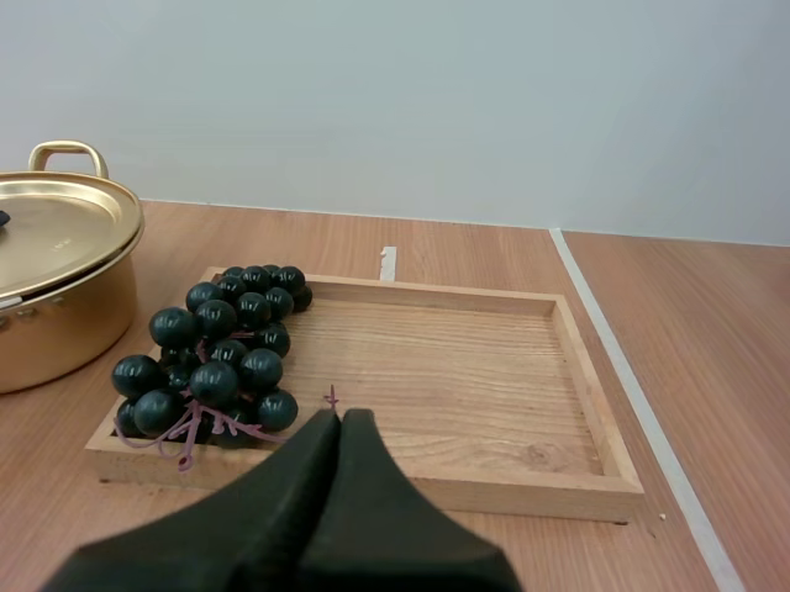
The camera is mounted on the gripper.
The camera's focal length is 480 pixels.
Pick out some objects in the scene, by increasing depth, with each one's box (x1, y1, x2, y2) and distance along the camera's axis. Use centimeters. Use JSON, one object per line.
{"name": "dark grape bunch", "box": [112, 265, 312, 470], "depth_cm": 21.5}
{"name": "gold metal pot", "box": [0, 141, 143, 393], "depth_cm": 24.7}
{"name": "wooden tray", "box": [86, 276, 643, 522], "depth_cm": 28.0}

